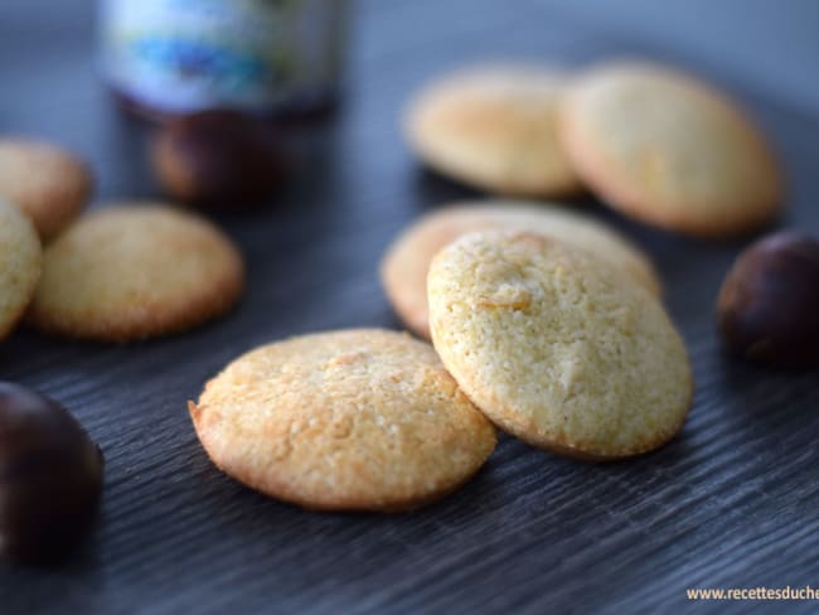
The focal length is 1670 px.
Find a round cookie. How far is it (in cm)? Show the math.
Location: (344, 422)
Opposite edges: (190, 410), (493, 435)
Apparent size = √((493 - 190)² + (435 - 410)²) = 304 px
Actual size ≈ 5.4 cm
Distance from the camera = focal length × actual size / apparent size = 1670 × 5.4 / 304 = 29.7 cm
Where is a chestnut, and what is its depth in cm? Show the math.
Location: (219, 159)
Opposite edges: (151, 153), (289, 165)
Apparent size = √((289 - 151)² + (165 - 153)²) = 139 px
Actual size ≈ 3.2 cm
Distance from the camera = focal length × actual size / apparent size = 1670 × 3.2 / 139 = 38.4 cm
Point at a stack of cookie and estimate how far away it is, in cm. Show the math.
Location: (601, 144)
Opposite edges: (408, 106), (779, 174)
Apparent size = √((779 - 408)² + (174 - 106)²) = 377 px
Actual size ≈ 8.9 cm
Distance from the camera = focal length × actual size / apparent size = 1670 × 8.9 / 377 = 39.4 cm
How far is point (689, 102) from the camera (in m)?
0.403
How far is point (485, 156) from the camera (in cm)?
39.6
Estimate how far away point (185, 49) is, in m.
0.415
